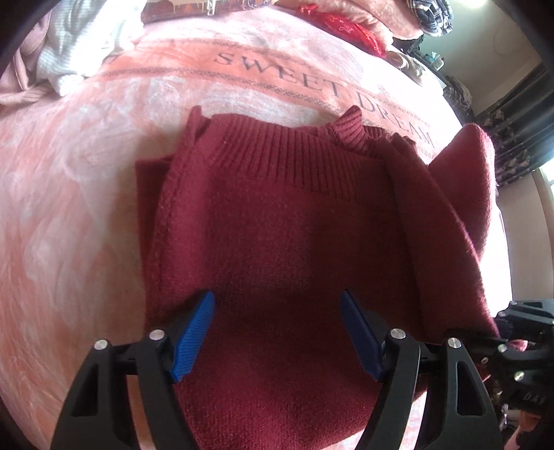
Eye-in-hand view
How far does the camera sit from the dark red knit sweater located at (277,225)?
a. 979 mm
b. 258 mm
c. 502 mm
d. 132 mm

d

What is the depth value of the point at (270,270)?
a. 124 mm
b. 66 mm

a

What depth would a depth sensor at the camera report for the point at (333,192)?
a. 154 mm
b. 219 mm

a

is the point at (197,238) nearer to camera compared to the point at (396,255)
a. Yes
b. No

a

